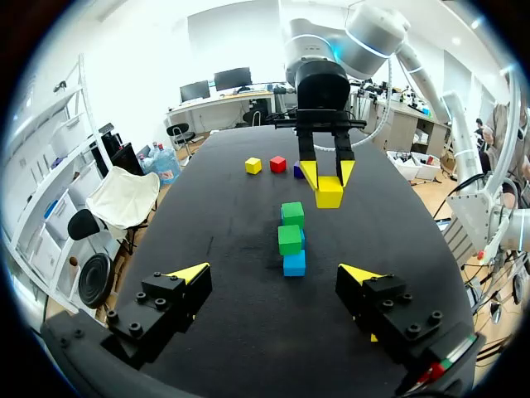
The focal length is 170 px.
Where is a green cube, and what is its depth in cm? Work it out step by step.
Location: (290, 236)
Edges: (289, 225), (289, 254)
Apparent size = 254 − 225 = 29 px
Physical size ≈ 3.9 cm
Depth = focal length × physical size ÷ apparent size = 170 × 3.9 ÷ 29 = 22.9 cm
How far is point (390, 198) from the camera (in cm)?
34.9
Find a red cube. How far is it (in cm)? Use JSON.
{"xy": [278, 163], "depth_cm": 43.0}
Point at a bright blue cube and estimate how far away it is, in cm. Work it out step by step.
Location: (293, 261)
Edges: (283, 263), (305, 263)
Apparent size = 305 − 283 = 22 px
Physical size ≈ 3.0 cm
Depth = focal length × physical size ÷ apparent size = 170 × 3.0 ÷ 22 = 23.2 cm
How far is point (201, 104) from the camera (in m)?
2.106
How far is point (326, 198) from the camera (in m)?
0.214
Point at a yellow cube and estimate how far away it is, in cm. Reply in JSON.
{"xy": [328, 195], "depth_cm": 21.0}
